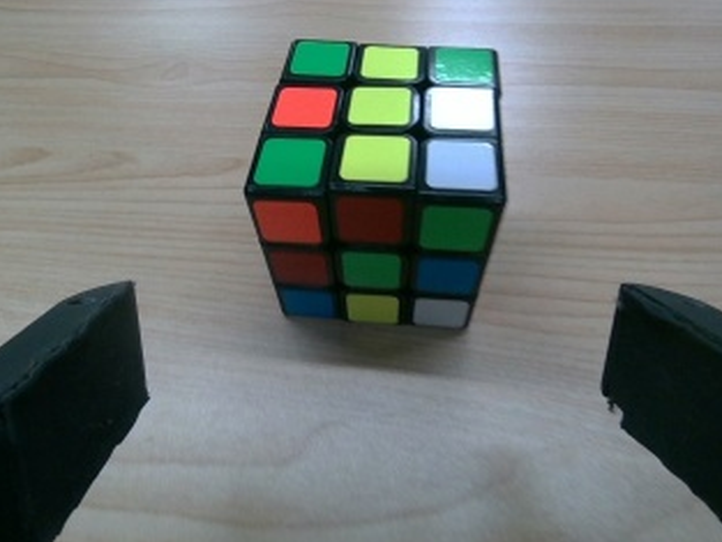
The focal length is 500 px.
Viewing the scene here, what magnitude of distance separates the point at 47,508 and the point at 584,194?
0.176 meters

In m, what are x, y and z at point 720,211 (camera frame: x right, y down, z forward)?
(0.119, -0.020, 0.173)

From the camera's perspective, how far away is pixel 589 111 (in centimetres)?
20.4

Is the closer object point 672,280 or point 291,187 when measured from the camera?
point 291,187

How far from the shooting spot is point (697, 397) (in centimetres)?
7.3

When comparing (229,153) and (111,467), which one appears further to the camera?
(229,153)

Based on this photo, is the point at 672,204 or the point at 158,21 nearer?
the point at 672,204

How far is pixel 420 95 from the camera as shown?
0.372ft

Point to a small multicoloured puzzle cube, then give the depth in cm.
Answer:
[374, 185], 10.9 cm

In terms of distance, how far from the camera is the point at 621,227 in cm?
17.0

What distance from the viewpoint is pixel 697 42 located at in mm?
227

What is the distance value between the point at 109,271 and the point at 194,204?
0.125 ft

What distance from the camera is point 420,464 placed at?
12.9cm

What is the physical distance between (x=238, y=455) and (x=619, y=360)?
0.094 metres

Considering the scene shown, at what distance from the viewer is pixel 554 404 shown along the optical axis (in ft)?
0.451

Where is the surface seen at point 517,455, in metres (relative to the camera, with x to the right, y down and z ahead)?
(0.040, 0.047, 0.130)

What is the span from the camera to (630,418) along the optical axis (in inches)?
3.33

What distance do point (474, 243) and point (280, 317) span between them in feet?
0.215
